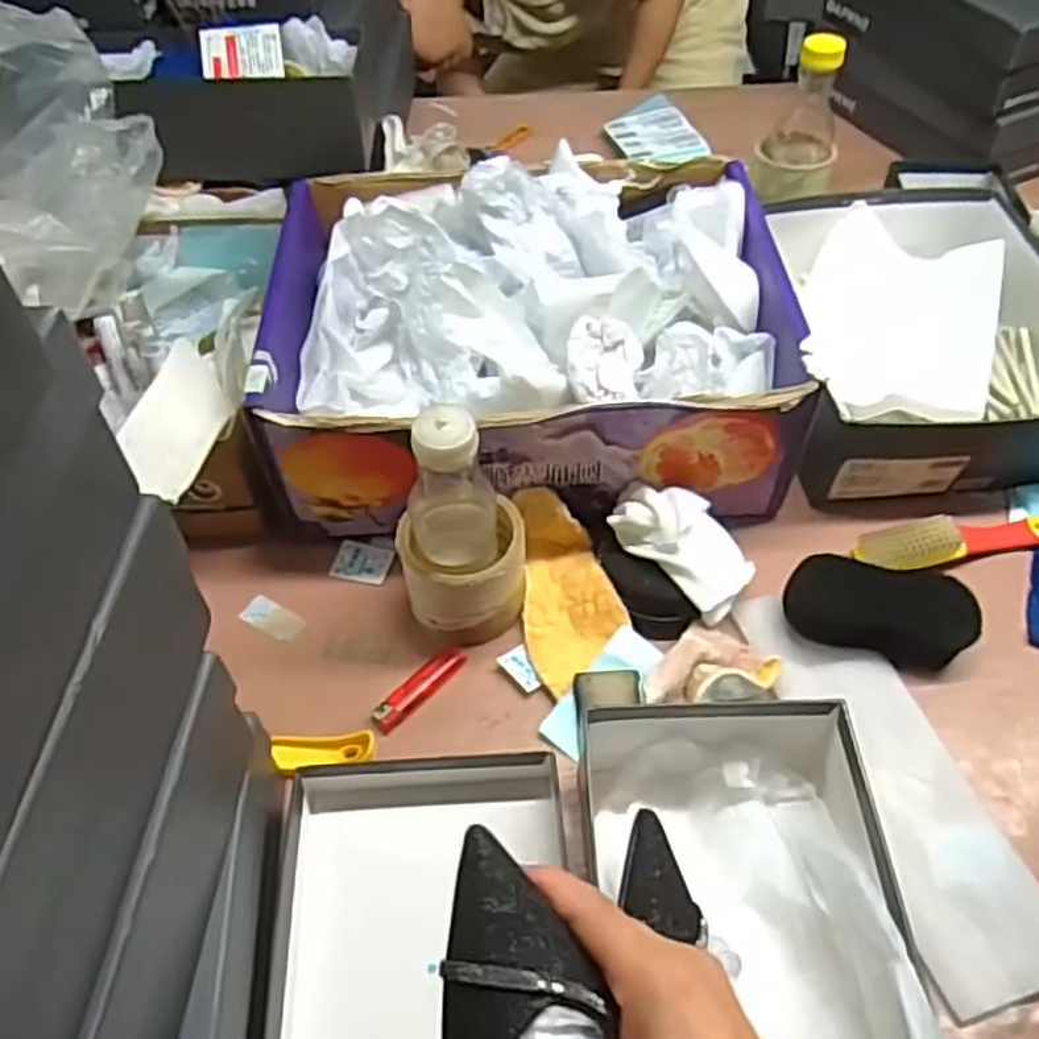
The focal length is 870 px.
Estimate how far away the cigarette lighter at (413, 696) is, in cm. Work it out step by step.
Endpoints: (375, 726), (460, 650)
Physical size ~ 8.2 cm
Size in the image = sqrt((460 - 375)**2 + (726 - 650)**2) = 114 px
Depth = focal length * physical size / size in the image = 870 * 8.2 / 114 = 62.6 cm
